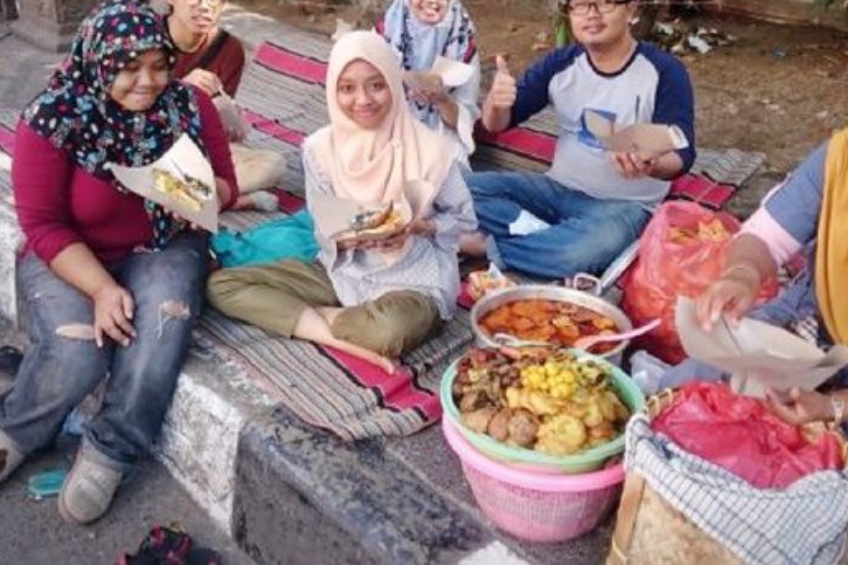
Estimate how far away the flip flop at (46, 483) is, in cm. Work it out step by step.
Endpoints: (26, 487), (65, 479)
Physical size ≈ 11.9 cm
Size in the image = √((65 - 26)² + (487 - 479)²) = 40 px
Focal length ≈ 1000 px
Distance from the camera = focal length × physical size / size in the image = 1000 × 11.9 / 40 = 297.5 cm
